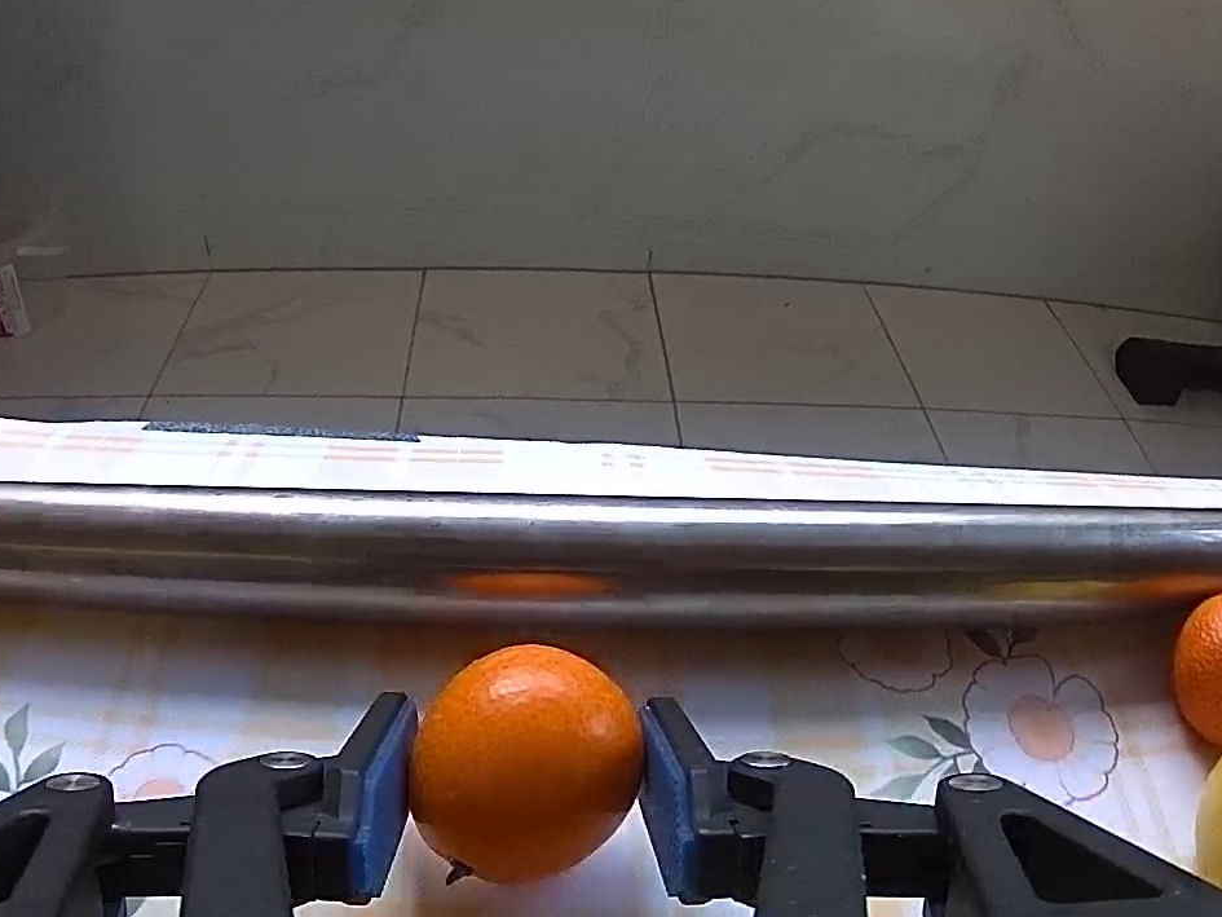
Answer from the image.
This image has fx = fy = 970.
[request] Suppose a depth sensor's output is colored so far things are bright and near things are dark. Which of the orange at (528, 763) or the metal bar shows up darker?
[reply] the orange
[request] Relative to the orange at (528, 763), does the metal bar belong to the background or the foreground of the shot?
[reply] the background
[request] In a coordinate system for this image where y increases upward, would the metal bar get a lower y value than the orange at (528, 763)?
[reply] no
